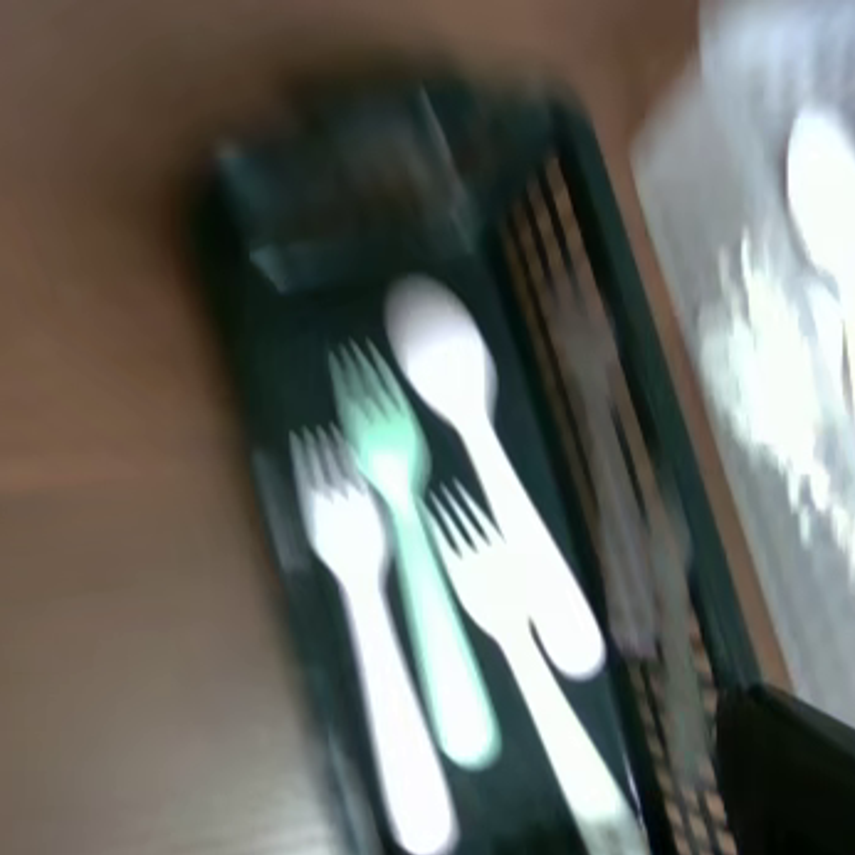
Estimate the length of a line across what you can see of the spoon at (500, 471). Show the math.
True size ≈ 16.6 cm
Edge pixels: (405, 281), (599, 667)
Apparent size = sqrt((599 - 405)^2 + (667 - 281)^2) = 432 px
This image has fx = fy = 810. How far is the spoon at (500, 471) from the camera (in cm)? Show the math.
Distance from the camera = focal length * true size / apparent size = 810 * 16.6 / 432 = 31.1 cm
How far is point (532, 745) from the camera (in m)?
0.30
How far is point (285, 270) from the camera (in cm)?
31.1
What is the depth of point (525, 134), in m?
0.26
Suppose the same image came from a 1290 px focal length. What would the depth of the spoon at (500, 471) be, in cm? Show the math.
Distance from the camera = focal length * true size / apparent size = 1290 * 16.6 / 432 = 49.6 cm
